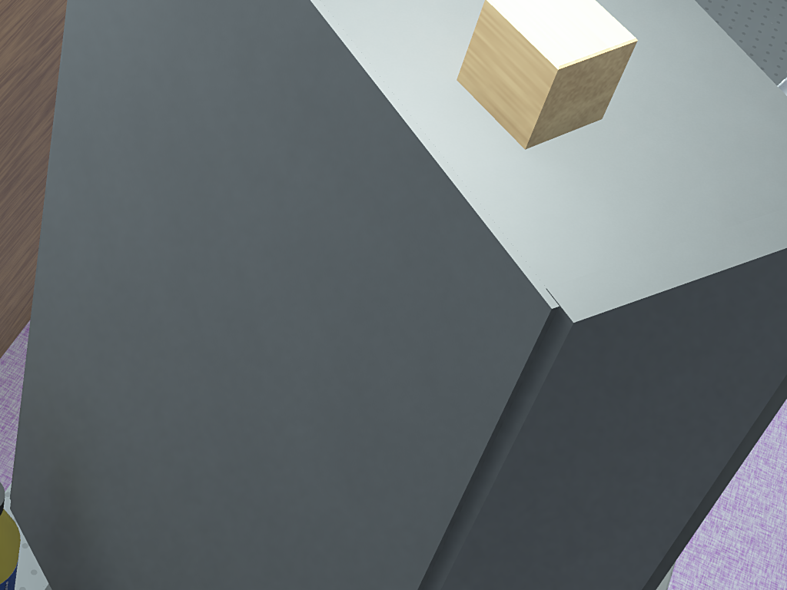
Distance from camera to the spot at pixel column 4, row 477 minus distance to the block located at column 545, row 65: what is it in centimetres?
148.7 centimetres
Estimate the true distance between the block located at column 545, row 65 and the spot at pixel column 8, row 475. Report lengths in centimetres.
162.2 centimetres
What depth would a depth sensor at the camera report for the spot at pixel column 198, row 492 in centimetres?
89.2 centimetres
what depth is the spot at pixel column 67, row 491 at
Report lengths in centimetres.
108.7 centimetres
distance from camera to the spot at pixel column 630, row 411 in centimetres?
66.2 centimetres
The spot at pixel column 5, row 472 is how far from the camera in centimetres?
208.9 centimetres
